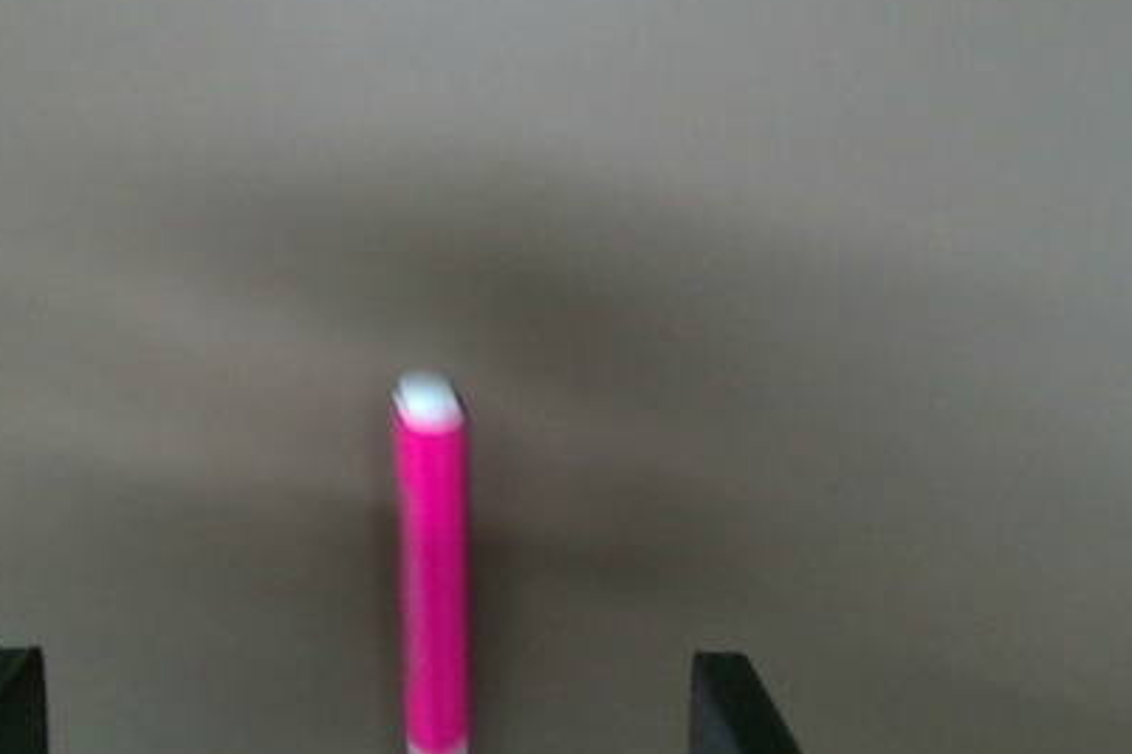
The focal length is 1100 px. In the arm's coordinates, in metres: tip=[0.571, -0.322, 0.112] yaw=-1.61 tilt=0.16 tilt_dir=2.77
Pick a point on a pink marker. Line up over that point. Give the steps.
Pink marker: at (427, 419)
Where the gripper would land: (421, 412)
Gap right in the image ≈ 0.001 m
Gap up in the image ≈ -0.001 m
Image right, in the arm's axes = (cos(yaw), sin(yaw)) = (cos(-1.61), sin(-1.61)) = (-0.039, -0.999)
Image up, in the arm's axes = (-sin(yaw), cos(yaw)) = (0.999, -0.039)
Move = gap right × image right + gap up × image up = 0.001 × (-0.039, -0.999) + (-0.001) × (0.999, -0.039) = (-0.001, -0.001) m
Goal = tip + move = (0.571, -0.322) + (-0.001, -0.001) = (0.570, -0.323) m
Length of the move = √((-0.001)² + (-0.001)²) = 0.001 m
Lined up before moving (within 0.02 m)? 0.001 < 0.02, so yes
